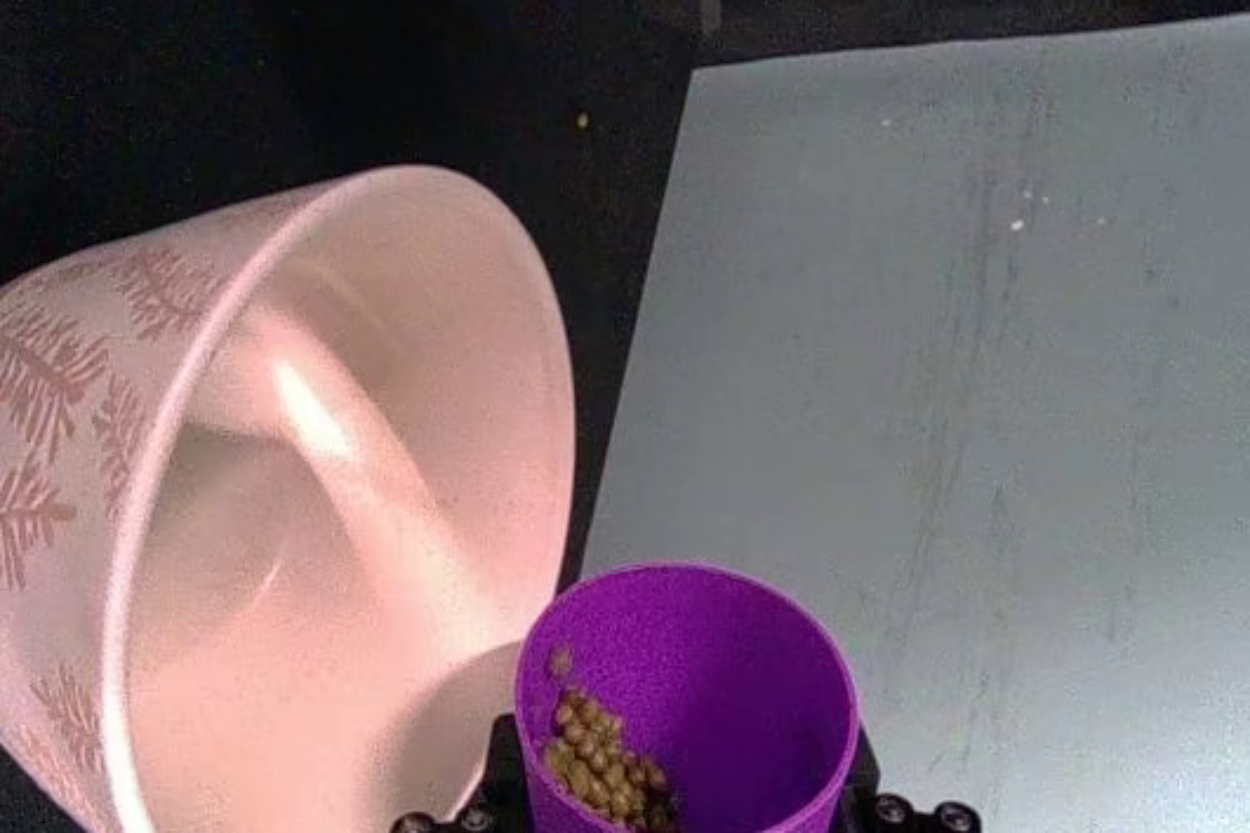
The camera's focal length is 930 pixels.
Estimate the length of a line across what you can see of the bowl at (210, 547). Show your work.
Physical size ≈ 12.4 cm
Edge pixels: (24, 765), (523, 230)
Size in pixels = √((523 − 24)² + (765 − 230)²) = 732 px
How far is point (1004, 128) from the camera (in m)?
0.762
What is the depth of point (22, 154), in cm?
17.4
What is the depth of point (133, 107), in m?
0.195
